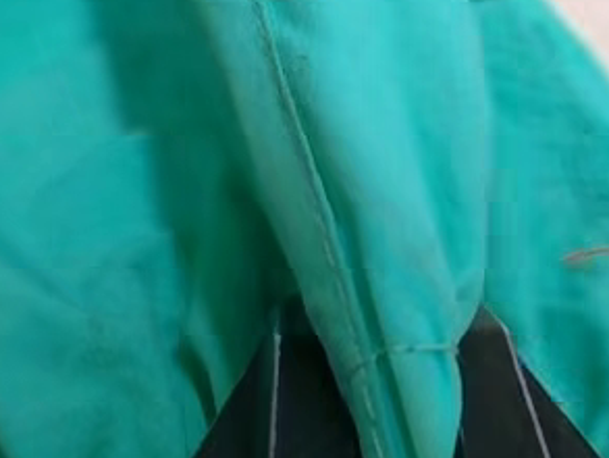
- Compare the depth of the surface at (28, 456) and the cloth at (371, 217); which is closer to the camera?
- The cloth at (371, 217).
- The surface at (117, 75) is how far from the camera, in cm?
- 13.4 cm.
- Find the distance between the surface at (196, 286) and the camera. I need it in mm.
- 106 mm.
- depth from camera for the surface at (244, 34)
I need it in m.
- 0.085 m.
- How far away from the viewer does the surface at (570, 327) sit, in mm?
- 111 mm.
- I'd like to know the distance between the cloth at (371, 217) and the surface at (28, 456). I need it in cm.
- 5.2 cm.
